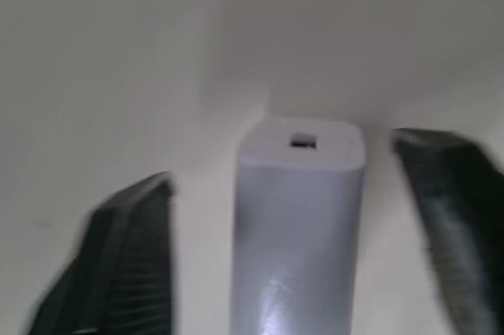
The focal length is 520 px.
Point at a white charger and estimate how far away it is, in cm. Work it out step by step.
Position in the image: (300, 253)
Edge pixels: (232, 255), (356, 265)
Span in the image = sqrt((356 - 232)**2 + (265 - 255)**2) = 124 px
Actual span ~ 2.3 cm
Distance = focal length * actual span / span in the image = 520 * 2.3 / 124 = 9.6 cm
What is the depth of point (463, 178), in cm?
7.8
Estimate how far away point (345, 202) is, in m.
0.094
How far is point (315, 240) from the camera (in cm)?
9.5
